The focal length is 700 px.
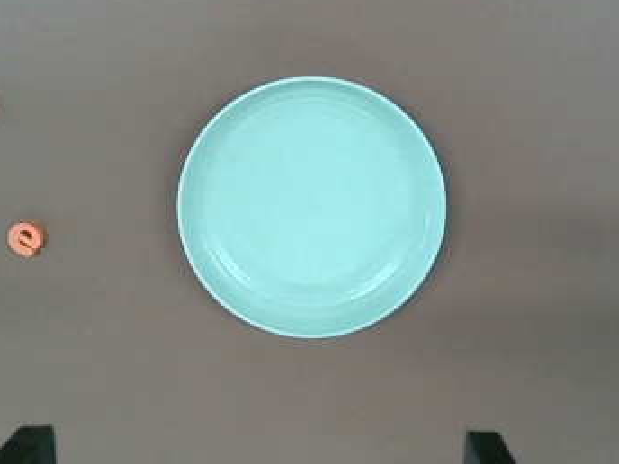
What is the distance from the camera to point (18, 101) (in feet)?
1.71

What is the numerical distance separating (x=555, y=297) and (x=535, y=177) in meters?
0.10

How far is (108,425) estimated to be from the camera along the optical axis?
0.59 m

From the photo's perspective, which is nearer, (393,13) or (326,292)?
(393,13)

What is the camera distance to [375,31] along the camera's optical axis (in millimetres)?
502

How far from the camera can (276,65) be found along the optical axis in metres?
0.51

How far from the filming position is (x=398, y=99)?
515 millimetres

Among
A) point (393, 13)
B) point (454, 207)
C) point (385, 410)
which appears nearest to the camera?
point (393, 13)

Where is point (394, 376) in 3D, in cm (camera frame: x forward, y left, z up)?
(57.6, -7.0, -11.8)

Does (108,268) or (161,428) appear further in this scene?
(161,428)

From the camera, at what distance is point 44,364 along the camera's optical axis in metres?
0.58

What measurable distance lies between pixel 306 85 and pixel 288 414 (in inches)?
10.74

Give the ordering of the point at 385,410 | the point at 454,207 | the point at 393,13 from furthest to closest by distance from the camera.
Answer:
the point at 385,410
the point at 454,207
the point at 393,13

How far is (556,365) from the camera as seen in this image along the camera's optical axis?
1.868ft

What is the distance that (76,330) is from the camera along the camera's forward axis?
0.57 meters

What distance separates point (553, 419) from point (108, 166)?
0.41 meters

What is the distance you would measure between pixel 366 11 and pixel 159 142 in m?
0.18

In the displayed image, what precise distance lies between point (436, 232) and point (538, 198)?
86 millimetres

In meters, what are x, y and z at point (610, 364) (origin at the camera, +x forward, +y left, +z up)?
(0.568, -0.245, -0.107)

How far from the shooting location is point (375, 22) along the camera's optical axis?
1.642ft

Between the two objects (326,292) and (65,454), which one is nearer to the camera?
(326,292)

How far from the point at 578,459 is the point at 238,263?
1.084ft

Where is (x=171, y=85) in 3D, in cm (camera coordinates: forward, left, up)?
(51.7, 10.3, 11.0)
